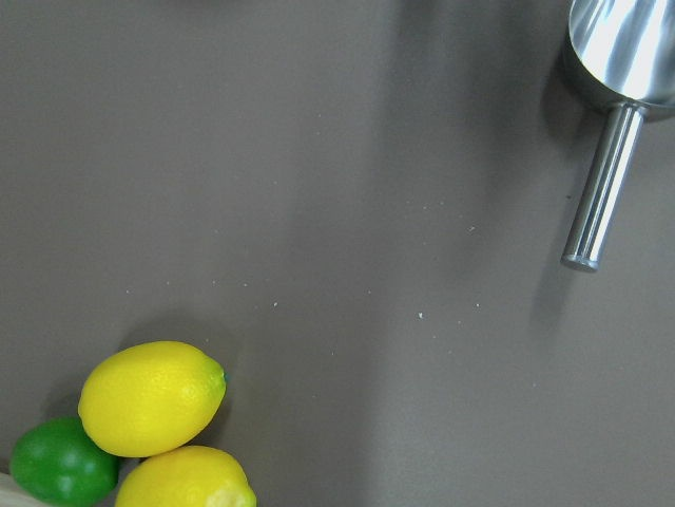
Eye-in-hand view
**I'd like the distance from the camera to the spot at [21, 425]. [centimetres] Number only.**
35.7

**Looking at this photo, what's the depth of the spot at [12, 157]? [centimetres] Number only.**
36.4

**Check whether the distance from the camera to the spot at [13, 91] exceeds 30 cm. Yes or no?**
Yes

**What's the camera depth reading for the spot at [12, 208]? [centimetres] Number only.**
36.3

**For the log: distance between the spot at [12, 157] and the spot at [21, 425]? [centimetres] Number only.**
19.8

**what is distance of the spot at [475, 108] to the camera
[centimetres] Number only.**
32.3

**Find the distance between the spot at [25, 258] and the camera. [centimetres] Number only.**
36.1

